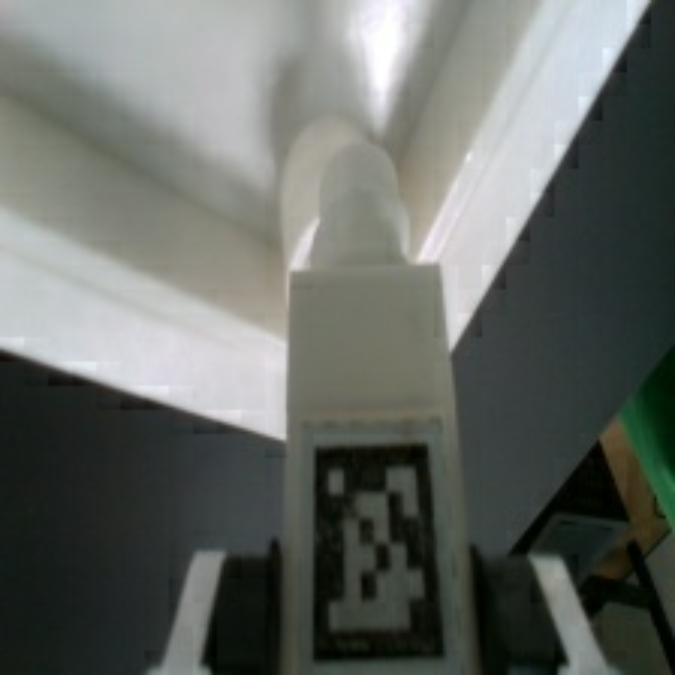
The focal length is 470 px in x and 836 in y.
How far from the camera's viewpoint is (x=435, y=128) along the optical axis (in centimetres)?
14.6

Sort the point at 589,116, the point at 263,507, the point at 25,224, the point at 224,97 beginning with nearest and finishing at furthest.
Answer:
the point at 25,224 → the point at 224,97 → the point at 589,116 → the point at 263,507

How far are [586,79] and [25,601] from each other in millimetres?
270

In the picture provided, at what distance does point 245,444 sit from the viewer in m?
0.214

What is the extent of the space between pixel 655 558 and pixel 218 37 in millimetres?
2525

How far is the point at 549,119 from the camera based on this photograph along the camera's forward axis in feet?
0.431

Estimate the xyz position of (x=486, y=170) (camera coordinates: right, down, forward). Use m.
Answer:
(0.041, -0.026, 0.135)

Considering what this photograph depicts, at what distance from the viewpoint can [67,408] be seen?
7.29 inches

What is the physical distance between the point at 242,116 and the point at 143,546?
147 millimetres

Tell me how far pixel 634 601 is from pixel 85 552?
2.153 m

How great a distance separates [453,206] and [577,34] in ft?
0.128

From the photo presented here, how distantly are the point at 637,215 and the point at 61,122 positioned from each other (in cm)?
21.1

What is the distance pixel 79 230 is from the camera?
4.86 inches

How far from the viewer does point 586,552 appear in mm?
1002

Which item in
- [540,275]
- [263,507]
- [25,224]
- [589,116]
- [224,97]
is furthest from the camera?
[263,507]

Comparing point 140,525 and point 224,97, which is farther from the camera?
point 140,525

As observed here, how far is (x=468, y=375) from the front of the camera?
0.222 m

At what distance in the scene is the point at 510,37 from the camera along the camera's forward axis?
12.4cm

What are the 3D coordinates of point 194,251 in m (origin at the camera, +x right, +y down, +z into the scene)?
(-0.042, -0.013, 0.136)

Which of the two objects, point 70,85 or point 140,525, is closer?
point 70,85

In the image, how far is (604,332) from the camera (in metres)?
0.228

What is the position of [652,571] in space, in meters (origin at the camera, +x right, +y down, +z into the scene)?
(1.376, 0.597, 2.115)

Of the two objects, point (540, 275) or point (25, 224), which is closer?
point (25, 224)
